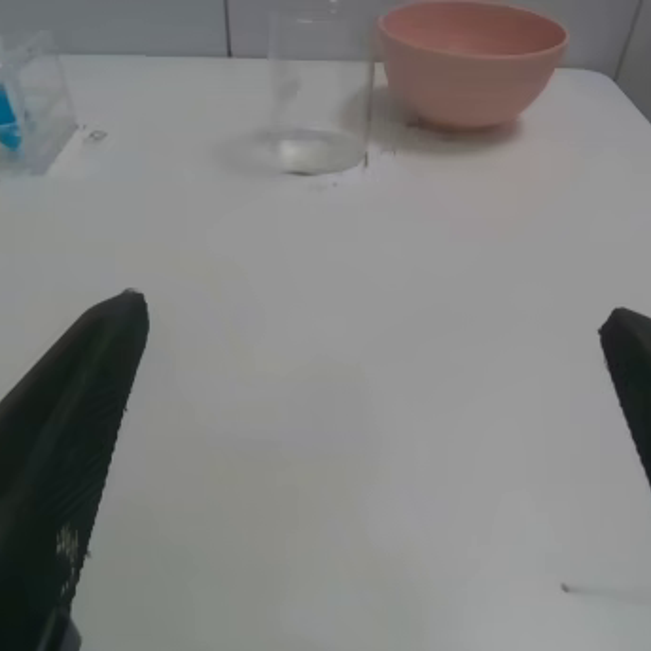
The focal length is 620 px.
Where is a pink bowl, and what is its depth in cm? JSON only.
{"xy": [443, 63], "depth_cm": 43.6}
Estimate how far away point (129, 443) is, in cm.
27.0
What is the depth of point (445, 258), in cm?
37.7
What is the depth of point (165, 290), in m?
0.348
